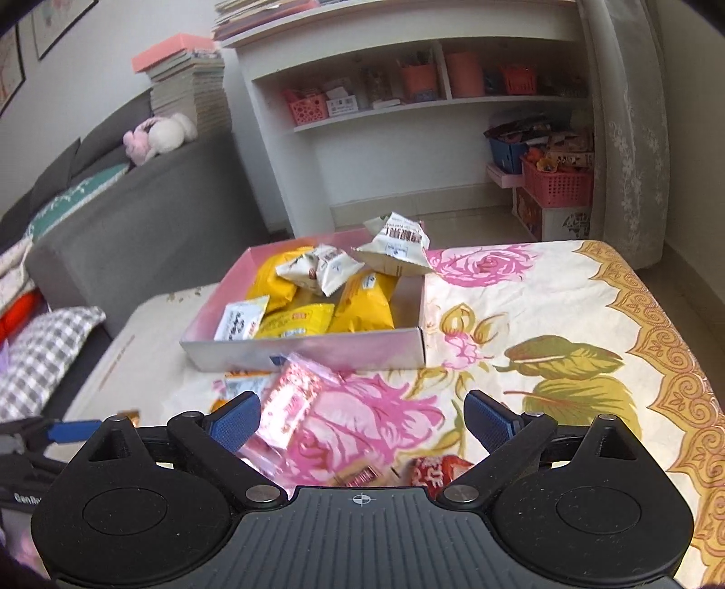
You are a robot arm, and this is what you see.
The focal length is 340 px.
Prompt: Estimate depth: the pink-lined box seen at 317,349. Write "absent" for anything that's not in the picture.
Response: 28.7 cm

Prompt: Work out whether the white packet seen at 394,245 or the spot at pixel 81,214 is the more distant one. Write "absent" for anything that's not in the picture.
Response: the spot at pixel 81,214

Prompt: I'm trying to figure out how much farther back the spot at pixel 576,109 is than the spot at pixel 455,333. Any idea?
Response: 45.9 cm

